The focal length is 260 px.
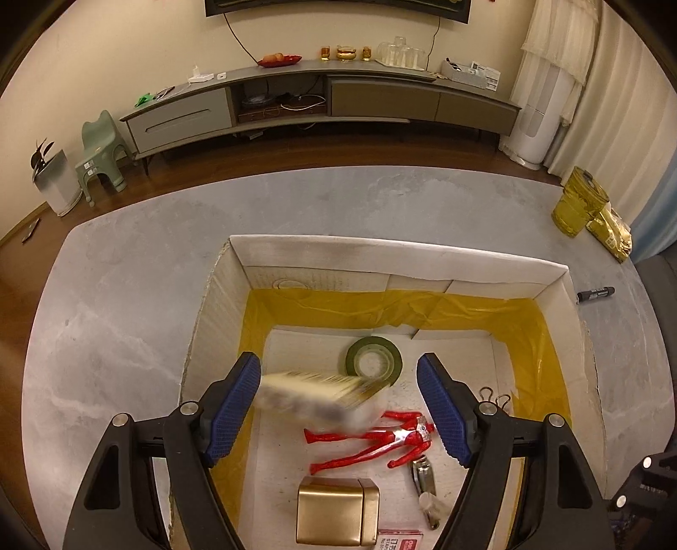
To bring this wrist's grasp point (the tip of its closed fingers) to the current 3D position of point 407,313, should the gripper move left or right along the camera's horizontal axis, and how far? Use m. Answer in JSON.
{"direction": "right", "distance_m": 0.052}

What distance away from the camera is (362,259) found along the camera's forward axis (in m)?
0.137

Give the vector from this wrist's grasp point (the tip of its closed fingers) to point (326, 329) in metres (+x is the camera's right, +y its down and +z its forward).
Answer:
(-0.010, 0.002, 0.092)

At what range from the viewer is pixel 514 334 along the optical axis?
189 millimetres

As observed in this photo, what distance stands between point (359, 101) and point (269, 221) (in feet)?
3.724

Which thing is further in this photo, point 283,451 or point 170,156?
point 170,156

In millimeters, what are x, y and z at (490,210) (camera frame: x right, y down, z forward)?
(234, -118, 338)

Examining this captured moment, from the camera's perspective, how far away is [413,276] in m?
0.145

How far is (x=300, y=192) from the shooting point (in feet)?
1.110

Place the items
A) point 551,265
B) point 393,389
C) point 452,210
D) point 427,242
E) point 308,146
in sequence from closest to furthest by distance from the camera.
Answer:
point 551,265 → point 393,389 → point 427,242 → point 452,210 → point 308,146

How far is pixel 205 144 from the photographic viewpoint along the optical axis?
1306 millimetres

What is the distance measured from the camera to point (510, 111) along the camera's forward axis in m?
1.047

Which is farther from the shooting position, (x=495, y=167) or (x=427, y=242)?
(x=495, y=167)

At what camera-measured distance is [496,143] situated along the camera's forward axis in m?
1.371

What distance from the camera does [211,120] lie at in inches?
39.68

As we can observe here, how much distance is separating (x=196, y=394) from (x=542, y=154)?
2140mm

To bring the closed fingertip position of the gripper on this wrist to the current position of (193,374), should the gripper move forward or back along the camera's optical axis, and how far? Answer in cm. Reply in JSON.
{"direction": "back", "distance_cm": 3.6}

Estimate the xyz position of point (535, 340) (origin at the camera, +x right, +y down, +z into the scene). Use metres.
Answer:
(0.157, 0.043, 0.161)

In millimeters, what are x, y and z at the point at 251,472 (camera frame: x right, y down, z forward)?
(-68, 146, 158)

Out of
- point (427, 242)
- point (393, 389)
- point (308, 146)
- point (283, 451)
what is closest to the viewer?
point (283, 451)

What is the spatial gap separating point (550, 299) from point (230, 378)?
208 mm

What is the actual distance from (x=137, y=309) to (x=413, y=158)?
1.367 metres

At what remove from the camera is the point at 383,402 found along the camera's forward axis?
0.608ft

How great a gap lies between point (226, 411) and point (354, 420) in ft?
0.367

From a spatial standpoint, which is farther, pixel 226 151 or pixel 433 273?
pixel 226 151

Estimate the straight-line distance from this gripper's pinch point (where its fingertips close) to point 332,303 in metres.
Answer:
0.055

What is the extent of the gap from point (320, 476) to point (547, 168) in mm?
2310
